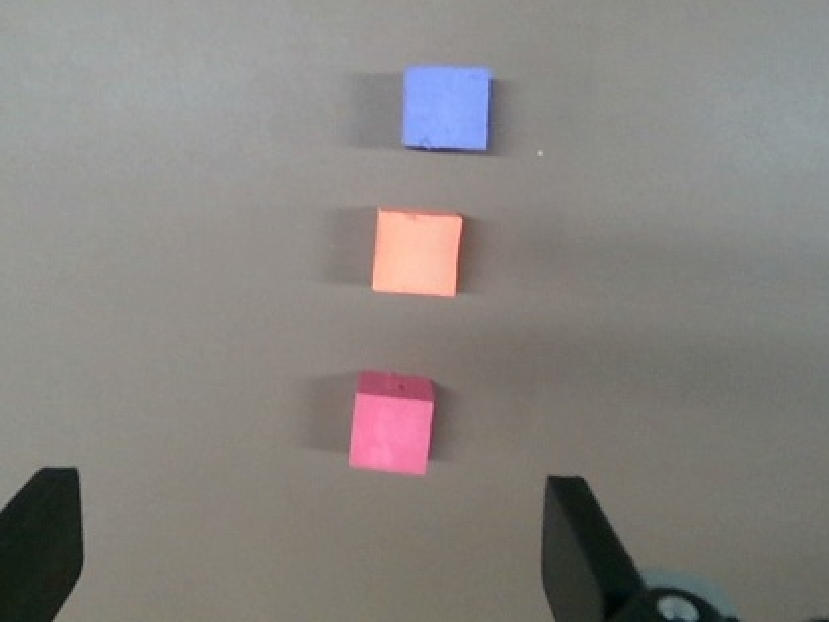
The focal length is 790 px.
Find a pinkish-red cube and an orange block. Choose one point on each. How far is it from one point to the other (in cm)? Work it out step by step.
Pinkish-red cube: at (394, 402), depth: about 59.8 cm
Orange block: at (418, 244), depth: about 58.1 cm
Gap across the image: about 12.2 cm
Depth gap = 59.8 - 58.1 = 1.7 cm
Total distance = sqrt(gap across the image^2 + depth gap^2) = sqrt(12.2^2 + 1.7^2) = 12.3 cm
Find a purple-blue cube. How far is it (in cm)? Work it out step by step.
Position in the image: (444, 108)
Edge pixels: (404, 108), (487, 108)
Span in the image = 487 - 404 = 83 px
True span: about 6.1 cm
Depth = focal length * true span / span in the image = 790 * 6.1 / 83 = 58.1 cm
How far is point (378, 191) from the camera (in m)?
0.643
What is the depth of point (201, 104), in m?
0.640
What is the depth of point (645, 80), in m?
0.625
